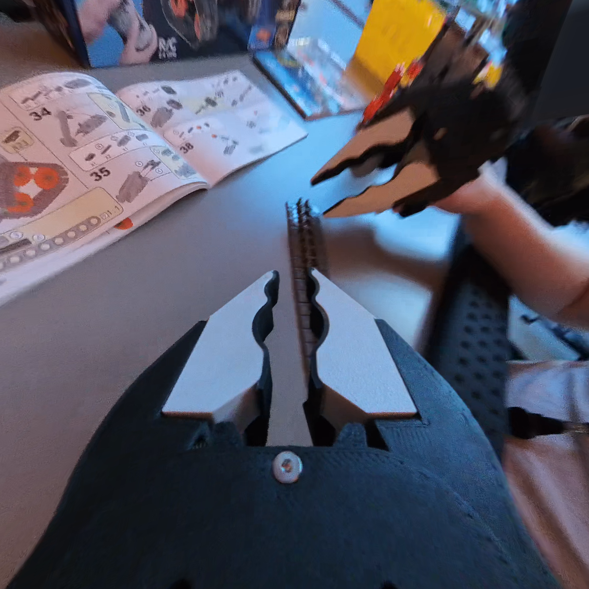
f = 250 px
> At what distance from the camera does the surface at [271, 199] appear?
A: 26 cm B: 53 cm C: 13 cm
A: 26 cm
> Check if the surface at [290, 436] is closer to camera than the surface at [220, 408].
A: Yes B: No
B: No
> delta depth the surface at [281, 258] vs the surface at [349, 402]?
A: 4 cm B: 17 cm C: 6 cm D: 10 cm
B: 17 cm
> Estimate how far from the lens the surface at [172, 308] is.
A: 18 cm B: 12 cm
A: 18 cm
